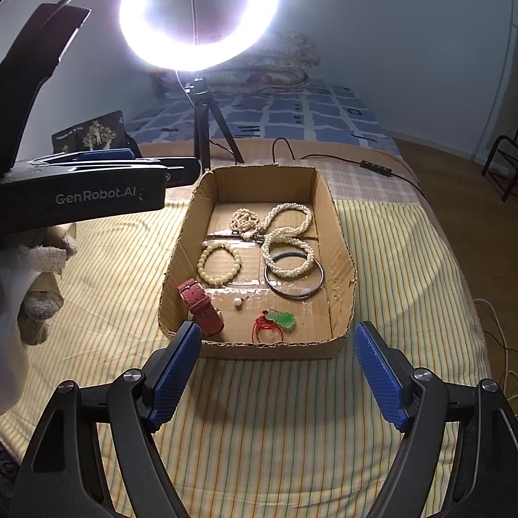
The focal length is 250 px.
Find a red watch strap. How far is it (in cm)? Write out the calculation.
Pixel: (199, 304)
Edge pixels: (185, 281), (216, 333)
Size in the image = √((216 − 185)² + (333 − 281)²) = 61 px
Physical size ≈ 5.5 cm
Depth = focal length × physical size ÷ size in the image = 250 × 5.5 ÷ 61 = 22.5 cm
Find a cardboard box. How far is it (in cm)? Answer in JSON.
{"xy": [258, 188], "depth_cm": 37.6}
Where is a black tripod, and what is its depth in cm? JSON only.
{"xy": [199, 94], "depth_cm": 35.5}
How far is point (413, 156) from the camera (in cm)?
133.3
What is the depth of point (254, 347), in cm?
18.6
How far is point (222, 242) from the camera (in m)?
0.333
